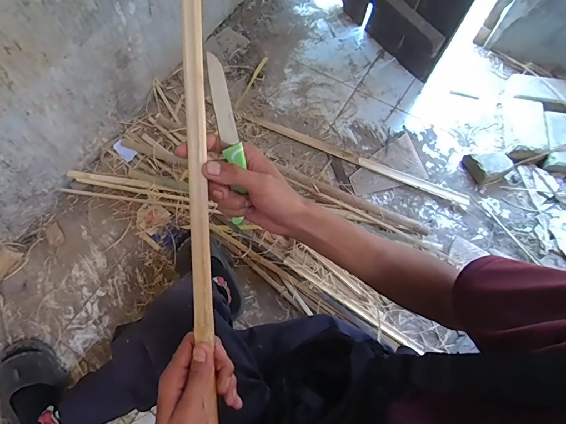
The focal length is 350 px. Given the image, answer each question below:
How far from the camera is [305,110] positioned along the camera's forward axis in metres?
1.281

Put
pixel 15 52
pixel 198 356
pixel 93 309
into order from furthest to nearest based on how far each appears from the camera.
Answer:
pixel 93 309
pixel 15 52
pixel 198 356

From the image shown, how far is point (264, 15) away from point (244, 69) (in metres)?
0.328

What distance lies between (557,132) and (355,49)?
2.544 ft

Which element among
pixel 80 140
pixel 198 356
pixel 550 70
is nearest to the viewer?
pixel 198 356

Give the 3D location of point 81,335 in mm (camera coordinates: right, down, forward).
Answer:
(-562, 344, 947)

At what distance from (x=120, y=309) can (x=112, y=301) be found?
34 mm

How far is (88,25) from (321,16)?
3.126 ft

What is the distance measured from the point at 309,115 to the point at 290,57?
0.311 metres

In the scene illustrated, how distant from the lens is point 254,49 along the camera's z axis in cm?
137.7

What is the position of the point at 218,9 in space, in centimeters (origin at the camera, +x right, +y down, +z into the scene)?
(-25.8, -80.6, 138.1)

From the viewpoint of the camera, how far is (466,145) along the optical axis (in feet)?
4.160

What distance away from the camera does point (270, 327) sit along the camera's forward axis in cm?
62.1

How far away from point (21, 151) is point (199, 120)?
0.842 meters

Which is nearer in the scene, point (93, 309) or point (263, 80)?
point (93, 309)

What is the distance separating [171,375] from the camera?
0.351m

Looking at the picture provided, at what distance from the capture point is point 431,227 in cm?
113.8

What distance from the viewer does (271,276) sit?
40.18 inches

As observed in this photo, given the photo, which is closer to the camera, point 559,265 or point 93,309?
point 93,309

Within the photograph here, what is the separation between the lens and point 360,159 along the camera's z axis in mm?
1194

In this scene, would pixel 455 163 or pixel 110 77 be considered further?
pixel 455 163

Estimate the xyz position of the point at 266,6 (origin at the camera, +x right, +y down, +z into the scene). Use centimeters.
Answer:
(-7.4, -88.2, 150.1)

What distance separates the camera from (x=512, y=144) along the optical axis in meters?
1.229
